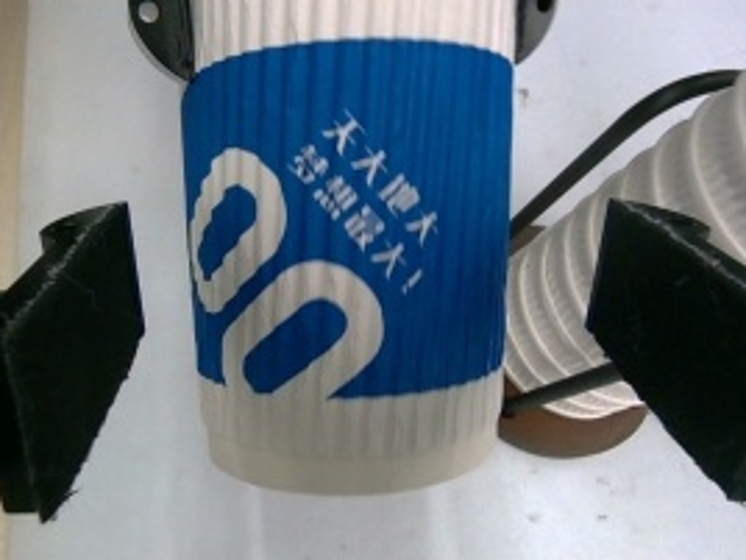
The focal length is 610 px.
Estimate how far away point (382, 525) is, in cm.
22.6
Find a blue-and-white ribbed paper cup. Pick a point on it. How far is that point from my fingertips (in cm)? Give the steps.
Where the fingertips would meet: pixel (365, 304), depth ≈ 11.2 cm
Blue-and-white ribbed paper cup: pixel (349, 107), depth ≈ 8.5 cm
Forward = object depth − fingertip depth = 8.5 − 11.2 = -2.7 cm
Right of the fingertips ≈ -0.4 cm
Down from the fingertips ≈ -2.9 cm
Total distance = √(forward² + right² + down²) = √((-2.7)² + (-0.4)² + (-2.9)²) = 4.0 cm
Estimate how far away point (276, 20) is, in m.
0.085
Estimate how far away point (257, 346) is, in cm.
9.4
